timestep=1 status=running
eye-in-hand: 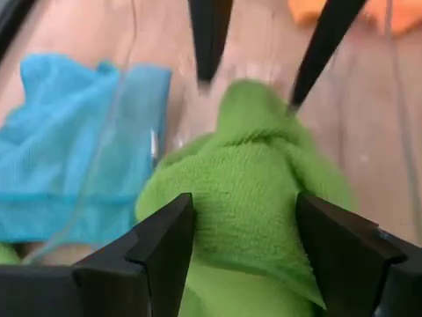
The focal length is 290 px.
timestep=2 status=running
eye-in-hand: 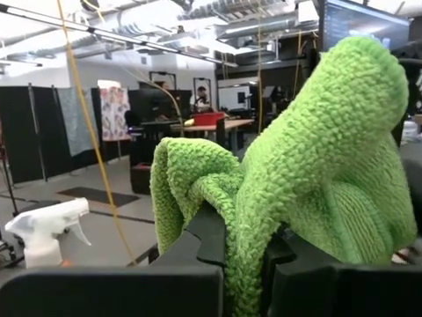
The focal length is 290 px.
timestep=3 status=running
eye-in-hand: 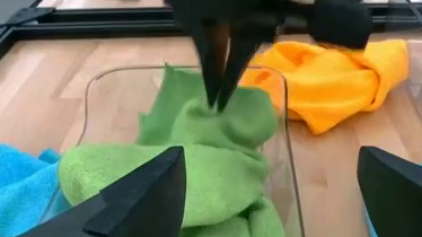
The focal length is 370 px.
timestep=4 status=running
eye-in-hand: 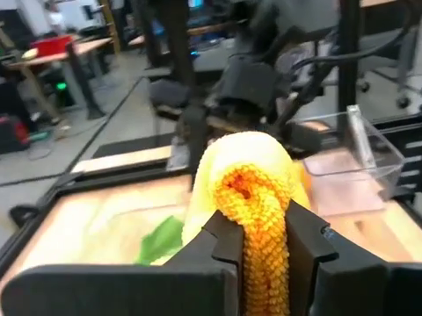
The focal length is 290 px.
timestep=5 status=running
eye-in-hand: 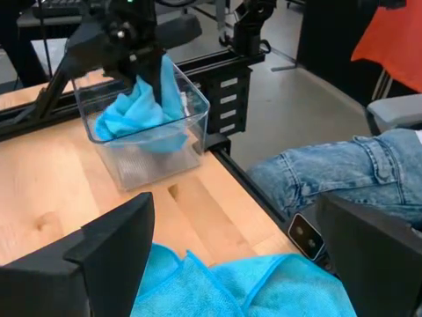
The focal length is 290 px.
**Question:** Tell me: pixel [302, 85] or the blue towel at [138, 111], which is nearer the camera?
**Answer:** blue towel at [138, 111]

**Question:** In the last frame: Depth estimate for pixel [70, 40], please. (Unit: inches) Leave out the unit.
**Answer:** 12.0

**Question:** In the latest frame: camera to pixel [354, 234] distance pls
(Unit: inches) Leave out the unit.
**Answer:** 3.3

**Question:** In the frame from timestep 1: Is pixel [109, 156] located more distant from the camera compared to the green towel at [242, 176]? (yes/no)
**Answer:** Yes.

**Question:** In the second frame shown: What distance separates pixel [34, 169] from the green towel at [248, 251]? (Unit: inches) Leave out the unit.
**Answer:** 200.9

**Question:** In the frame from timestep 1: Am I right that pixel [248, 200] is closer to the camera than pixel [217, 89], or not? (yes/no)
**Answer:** Yes.

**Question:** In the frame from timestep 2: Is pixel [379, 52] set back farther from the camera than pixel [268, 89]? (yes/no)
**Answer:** No.

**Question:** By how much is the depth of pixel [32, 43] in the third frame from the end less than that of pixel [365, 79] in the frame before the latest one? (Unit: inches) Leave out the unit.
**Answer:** 105.9

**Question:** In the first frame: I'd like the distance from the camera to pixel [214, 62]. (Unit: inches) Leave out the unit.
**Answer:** 5.2

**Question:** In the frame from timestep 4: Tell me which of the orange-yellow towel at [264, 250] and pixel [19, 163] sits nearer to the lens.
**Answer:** orange-yellow towel at [264, 250]

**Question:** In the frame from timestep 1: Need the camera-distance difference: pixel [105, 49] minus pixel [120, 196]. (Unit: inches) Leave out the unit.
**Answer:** 4.4

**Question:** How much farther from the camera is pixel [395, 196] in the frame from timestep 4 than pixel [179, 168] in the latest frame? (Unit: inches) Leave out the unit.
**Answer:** 3.0

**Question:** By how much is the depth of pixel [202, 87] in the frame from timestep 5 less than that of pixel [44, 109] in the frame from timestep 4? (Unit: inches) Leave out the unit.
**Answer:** 133.2

